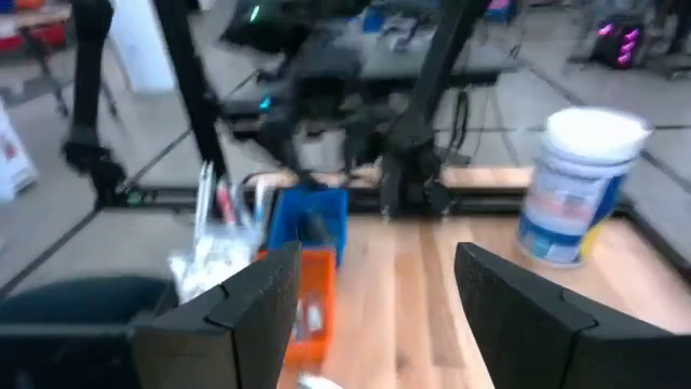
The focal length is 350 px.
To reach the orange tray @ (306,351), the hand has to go left.
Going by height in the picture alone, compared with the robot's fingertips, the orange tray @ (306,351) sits lower.
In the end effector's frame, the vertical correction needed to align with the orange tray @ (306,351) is 24.9 centimeters down.
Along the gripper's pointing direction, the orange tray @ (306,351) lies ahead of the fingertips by 21.2 centimeters.
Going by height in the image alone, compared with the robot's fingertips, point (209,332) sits lower.
